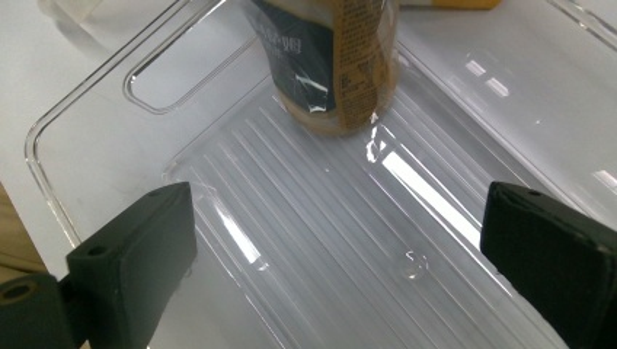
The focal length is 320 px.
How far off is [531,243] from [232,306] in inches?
5.48

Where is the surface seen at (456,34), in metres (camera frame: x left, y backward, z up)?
(-0.080, -0.170, 0.076)

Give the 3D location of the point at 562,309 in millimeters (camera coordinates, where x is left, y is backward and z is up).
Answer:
(-55, -68, -29)

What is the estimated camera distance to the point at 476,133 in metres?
0.159

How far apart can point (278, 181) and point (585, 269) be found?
13.1 centimetres

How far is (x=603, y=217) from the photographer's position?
0.144m

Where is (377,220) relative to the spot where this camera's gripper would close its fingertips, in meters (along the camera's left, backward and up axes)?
(-0.026, -0.047, -0.017)

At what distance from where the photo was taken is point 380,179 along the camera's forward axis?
0.163 meters

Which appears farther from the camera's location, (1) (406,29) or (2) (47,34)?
(2) (47,34)

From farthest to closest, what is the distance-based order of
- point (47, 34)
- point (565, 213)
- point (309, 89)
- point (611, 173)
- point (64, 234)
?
point (47, 34), point (64, 234), point (611, 173), point (309, 89), point (565, 213)

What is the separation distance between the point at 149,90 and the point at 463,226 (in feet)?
0.640

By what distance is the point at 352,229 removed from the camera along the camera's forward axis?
161mm

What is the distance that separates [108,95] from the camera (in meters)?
0.200

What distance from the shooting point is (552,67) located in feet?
0.521

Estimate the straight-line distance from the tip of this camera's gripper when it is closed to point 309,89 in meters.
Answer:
0.039

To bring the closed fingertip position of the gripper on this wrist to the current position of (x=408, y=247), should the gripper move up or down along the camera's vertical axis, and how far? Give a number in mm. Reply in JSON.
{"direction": "down", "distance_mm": 30}

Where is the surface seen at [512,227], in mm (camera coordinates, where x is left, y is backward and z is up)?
(-52, -80, -14)

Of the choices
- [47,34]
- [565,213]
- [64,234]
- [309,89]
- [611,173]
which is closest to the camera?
[565,213]

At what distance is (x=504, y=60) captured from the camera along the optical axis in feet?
0.536

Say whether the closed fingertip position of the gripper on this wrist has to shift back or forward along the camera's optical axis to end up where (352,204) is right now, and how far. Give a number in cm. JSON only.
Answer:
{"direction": "forward", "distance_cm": 5.0}

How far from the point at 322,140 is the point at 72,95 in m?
0.168

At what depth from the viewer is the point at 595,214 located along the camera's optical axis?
0.145 m

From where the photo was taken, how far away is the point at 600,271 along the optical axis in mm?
59

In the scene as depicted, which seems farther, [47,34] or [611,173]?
[47,34]

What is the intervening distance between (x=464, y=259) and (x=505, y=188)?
0.256 ft

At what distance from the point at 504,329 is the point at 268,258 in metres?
0.115

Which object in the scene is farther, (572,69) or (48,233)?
(48,233)
